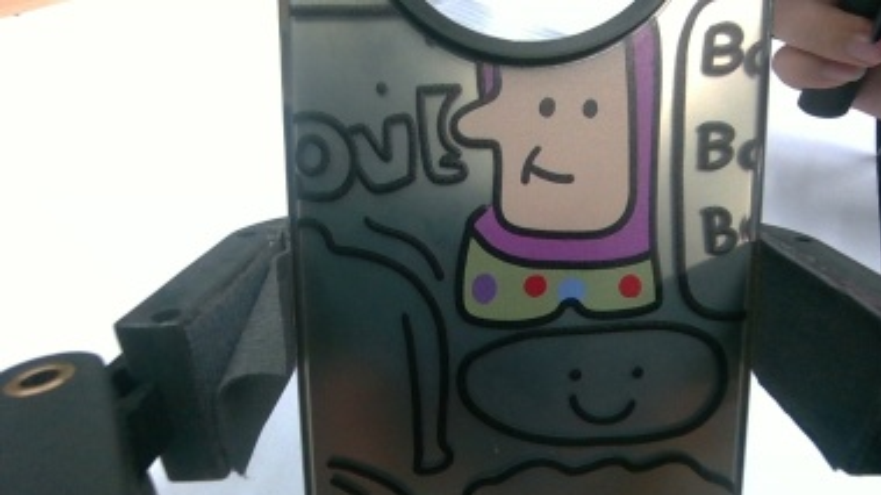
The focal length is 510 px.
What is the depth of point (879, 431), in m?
0.064
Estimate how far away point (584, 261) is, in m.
0.081
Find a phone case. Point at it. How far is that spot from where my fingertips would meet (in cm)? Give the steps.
Where the fingertips would meet: at (515, 257), depth ≈ 10.8 cm
Phone case: at (524, 173), depth ≈ 7.8 cm
Forward = object depth - fingertip depth = 7.8 - 10.8 = -3.0 cm
Right of the fingertips ≈ 0.0 cm
Down from the fingertips ≈ -1.2 cm
Distance = √(forward² + right² + down²) = √((-3.0)² + 0.0² + (-1.2)²) = 3.2 cm
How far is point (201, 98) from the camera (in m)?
0.274
